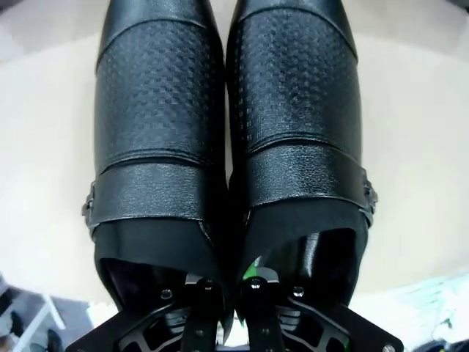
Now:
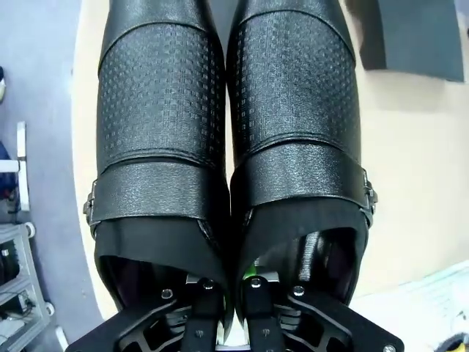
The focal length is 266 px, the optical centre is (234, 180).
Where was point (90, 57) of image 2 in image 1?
out of view
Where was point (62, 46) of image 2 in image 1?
out of view
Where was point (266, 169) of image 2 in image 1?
moved
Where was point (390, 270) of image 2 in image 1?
hidden
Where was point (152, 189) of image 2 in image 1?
moved
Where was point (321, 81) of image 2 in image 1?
moved
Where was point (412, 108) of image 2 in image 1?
[407, 37]
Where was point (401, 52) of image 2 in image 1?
out of view
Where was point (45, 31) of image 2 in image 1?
out of view
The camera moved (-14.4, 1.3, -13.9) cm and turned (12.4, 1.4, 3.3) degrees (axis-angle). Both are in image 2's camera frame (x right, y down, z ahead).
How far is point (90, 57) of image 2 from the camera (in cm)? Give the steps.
In image 1: out of view, so can't triangulate
Depth ≈ 35.6 cm
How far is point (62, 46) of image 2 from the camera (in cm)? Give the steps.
In image 1: out of view, so can't triangulate
Depth ≈ 119.0 cm
